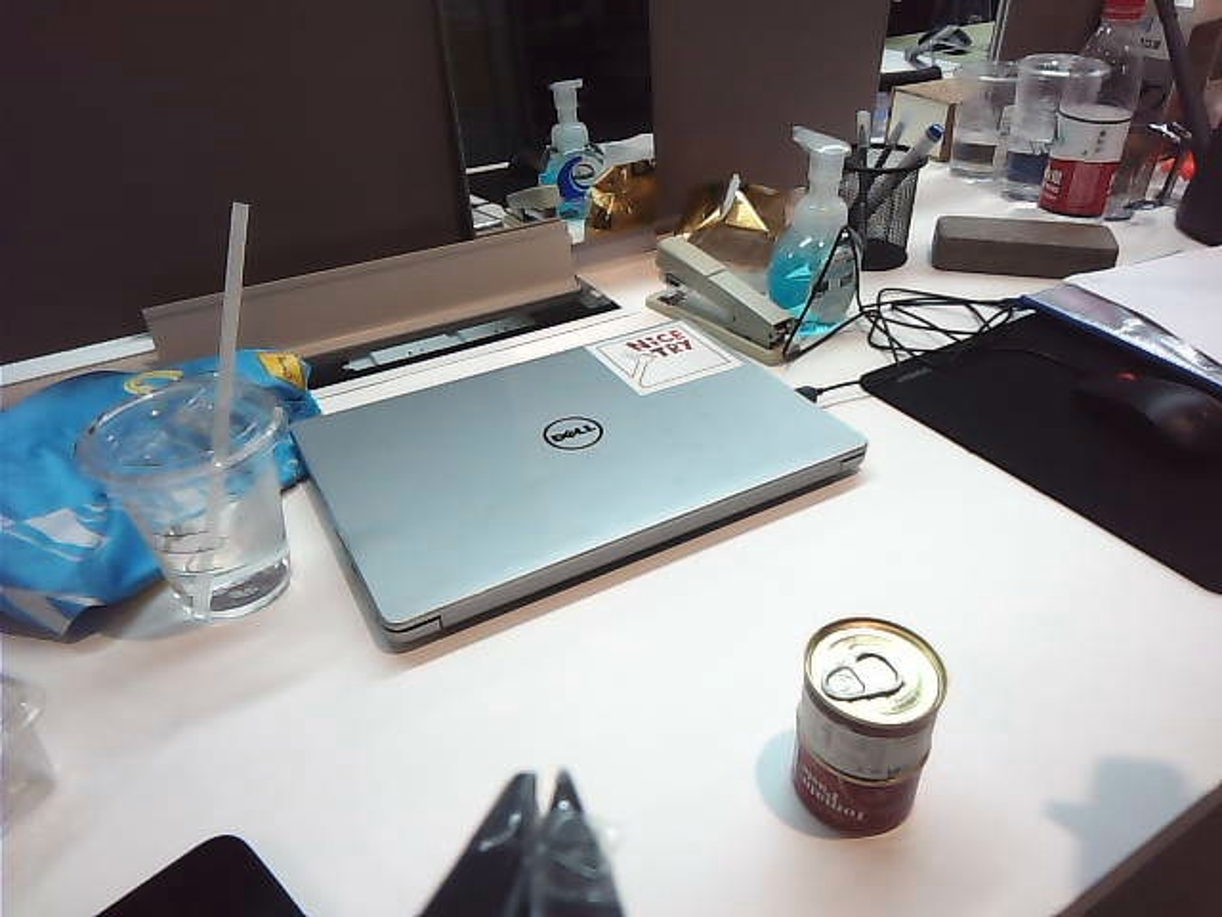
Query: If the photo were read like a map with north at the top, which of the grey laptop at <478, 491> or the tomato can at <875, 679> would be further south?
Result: The tomato can.
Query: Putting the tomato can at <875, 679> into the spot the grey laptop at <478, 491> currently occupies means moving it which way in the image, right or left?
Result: Left.
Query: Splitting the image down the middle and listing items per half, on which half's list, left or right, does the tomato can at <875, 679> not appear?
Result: Left.
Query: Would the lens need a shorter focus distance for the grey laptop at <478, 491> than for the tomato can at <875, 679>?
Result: No.
